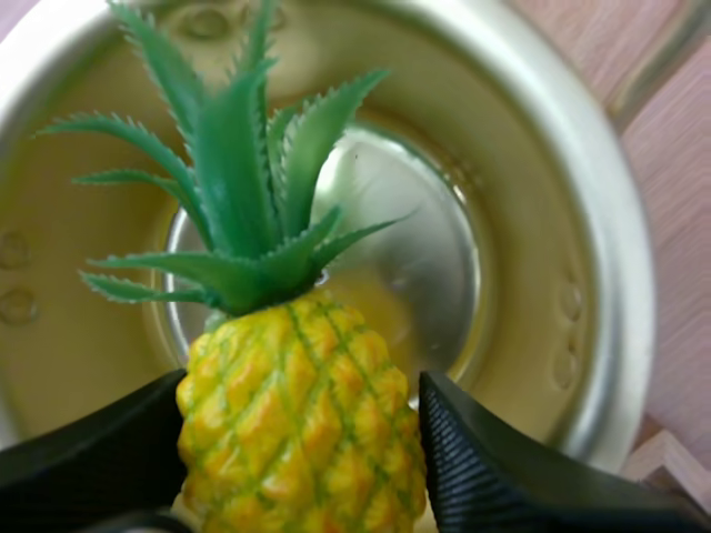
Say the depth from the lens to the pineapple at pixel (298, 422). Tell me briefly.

8.2 centimeters, roughly.

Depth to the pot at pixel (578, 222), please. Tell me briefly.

8.1 centimeters or so.

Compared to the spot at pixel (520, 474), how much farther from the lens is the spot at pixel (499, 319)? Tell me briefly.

7.9 centimeters behind.

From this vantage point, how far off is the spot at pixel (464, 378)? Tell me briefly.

Looks like 15.4 centimeters.

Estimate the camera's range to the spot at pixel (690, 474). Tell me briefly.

It's about 12.6 centimeters away.

